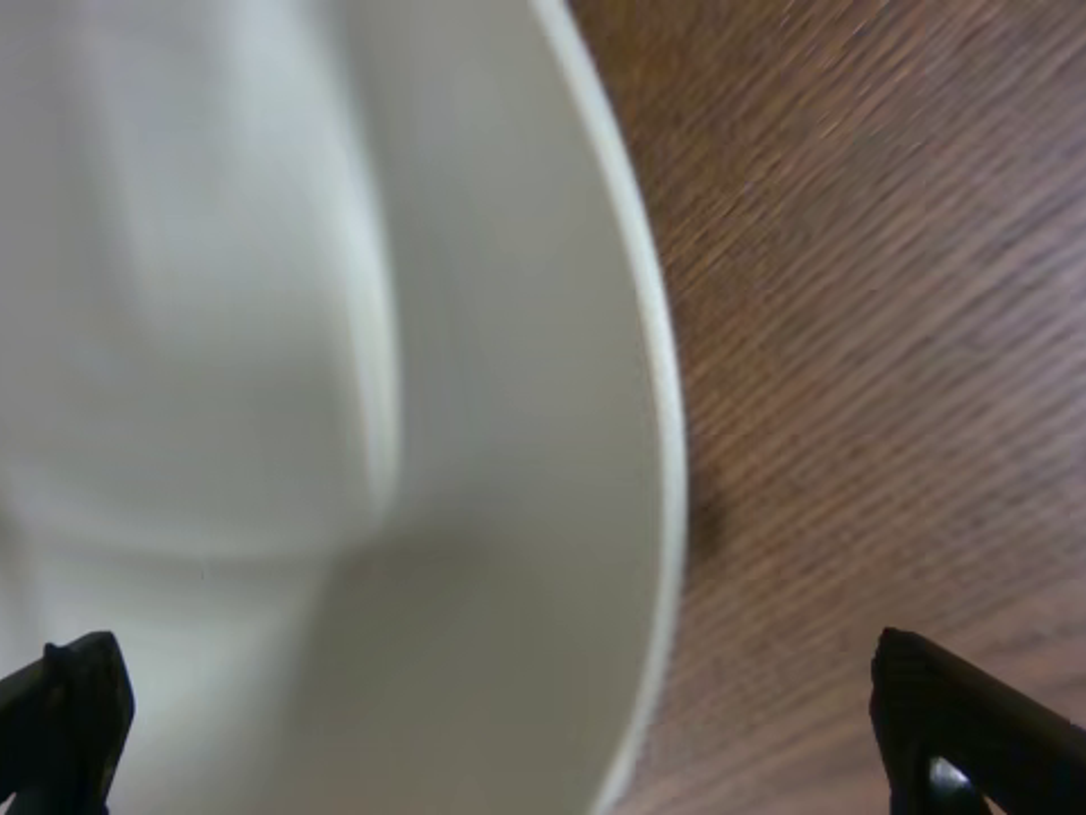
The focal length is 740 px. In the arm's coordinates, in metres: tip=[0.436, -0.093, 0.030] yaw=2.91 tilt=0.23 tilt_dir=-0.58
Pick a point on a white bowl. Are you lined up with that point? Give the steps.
White bowl: at (222, 363)
Where the gripper would land: (526, 542)
Gap right in the picture ≈ -0.054 m
Gap up in the picture ≈ 0.028 m
Picture right, in the arm's axes = (cos(yaw), sin(yaw)) = (cos(2.91), sin(2.91)) = (-0.973, 0.230)
Picture up, in the arm's axes = (-sin(yaw), cos(yaw)) = (-0.230, -0.973)
Move = gap right × picture right + gap up × picture up = -0.054 × (-0.973, 0.230) + 0.028 × (-0.230, -0.973) = (0.046, -0.040) m
New position = tip + move = (0.436, -0.093) + (0.046, -0.040) = (0.482, -0.133) m
Distance to move = √(0.046² + (-0.040)²) = 0.061 m
Lined up (within 0.02 m)? 0.061 ≥ 0.02, so no
